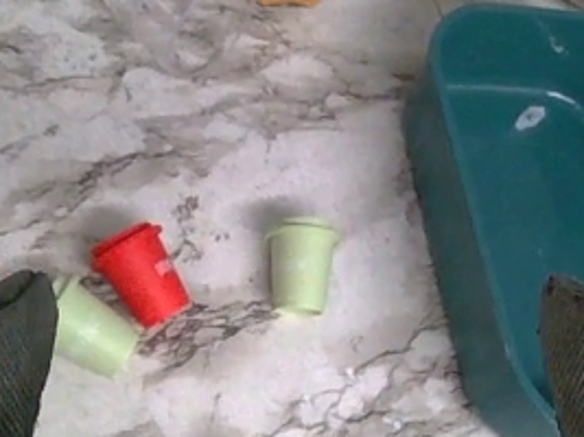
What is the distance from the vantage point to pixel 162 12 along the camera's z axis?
0.47 m

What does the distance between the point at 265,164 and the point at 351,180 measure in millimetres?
49

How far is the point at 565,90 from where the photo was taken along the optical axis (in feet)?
1.75

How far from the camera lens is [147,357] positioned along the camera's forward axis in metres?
0.39

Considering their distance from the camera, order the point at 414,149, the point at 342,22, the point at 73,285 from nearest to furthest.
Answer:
1. the point at 73,285
2. the point at 414,149
3. the point at 342,22

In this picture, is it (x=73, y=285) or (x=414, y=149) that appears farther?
(x=414, y=149)

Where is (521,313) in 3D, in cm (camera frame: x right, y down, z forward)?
(12.4, 5.1, 46.1)

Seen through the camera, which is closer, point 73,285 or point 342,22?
point 73,285

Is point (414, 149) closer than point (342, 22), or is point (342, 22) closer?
point (414, 149)

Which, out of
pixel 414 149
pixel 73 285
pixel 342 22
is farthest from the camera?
pixel 342 22

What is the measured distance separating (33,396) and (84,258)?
26.6 cm

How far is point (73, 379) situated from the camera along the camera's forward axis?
377mm

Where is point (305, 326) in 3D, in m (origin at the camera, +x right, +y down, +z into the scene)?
(0.007, 0.053, 0.423)

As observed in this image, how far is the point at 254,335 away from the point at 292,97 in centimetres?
14.3

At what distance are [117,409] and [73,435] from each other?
0.070 ft

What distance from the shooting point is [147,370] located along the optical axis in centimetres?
38.9

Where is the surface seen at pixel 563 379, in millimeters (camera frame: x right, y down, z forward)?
(43, 25, 136)

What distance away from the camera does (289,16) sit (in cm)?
50.7

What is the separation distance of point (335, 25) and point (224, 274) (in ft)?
0.60

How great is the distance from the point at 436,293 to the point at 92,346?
0.18 metres

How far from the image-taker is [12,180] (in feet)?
1.34

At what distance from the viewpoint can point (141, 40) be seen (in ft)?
1.52

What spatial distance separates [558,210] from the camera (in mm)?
501
